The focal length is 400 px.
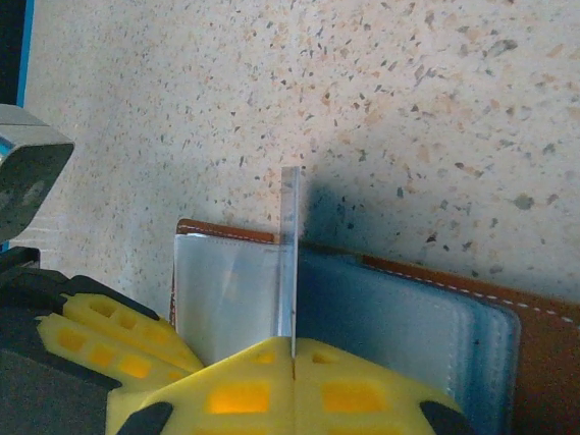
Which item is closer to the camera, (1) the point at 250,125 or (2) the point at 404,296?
(2) the point at 404,296

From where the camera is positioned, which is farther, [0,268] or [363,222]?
[0,268]

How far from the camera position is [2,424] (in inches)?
4.68

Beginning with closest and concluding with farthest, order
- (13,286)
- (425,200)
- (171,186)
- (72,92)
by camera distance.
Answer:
(425,200), (13,286), (171,186), (72,92)

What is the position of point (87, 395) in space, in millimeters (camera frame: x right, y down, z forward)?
(-61, 54, 120)

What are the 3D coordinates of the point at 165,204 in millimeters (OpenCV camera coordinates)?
(-64, -7, 206)

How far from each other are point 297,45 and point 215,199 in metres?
0.071

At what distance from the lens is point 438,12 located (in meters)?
0.104

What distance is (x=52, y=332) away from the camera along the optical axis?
13.0 cm

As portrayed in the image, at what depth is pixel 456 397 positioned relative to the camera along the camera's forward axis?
8.6 cm

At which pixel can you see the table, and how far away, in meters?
(420, 64), 0.107 meters

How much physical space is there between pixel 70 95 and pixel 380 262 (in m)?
0.338

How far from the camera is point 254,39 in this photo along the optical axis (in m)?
0.159

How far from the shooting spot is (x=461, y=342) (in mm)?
86

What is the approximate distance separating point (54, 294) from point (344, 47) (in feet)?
0.446

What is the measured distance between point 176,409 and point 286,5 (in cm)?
13.8

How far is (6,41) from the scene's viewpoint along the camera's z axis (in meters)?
0.566

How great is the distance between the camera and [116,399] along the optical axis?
0.121 meters
